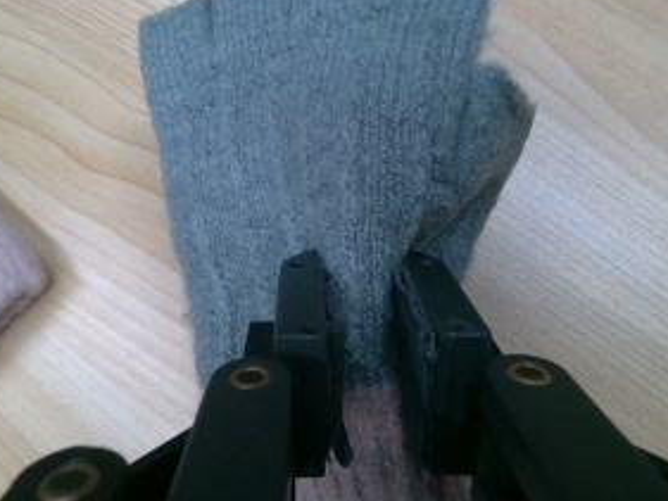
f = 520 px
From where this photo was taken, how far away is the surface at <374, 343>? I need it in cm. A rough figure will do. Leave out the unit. 10
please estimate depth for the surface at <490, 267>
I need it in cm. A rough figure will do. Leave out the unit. 17
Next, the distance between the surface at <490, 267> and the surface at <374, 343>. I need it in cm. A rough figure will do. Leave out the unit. 8
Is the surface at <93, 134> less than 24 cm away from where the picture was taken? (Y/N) Y
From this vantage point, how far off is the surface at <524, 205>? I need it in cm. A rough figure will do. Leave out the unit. 17
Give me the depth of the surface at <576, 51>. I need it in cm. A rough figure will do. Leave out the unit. 18
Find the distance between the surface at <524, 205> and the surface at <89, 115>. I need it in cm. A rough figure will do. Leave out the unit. 16
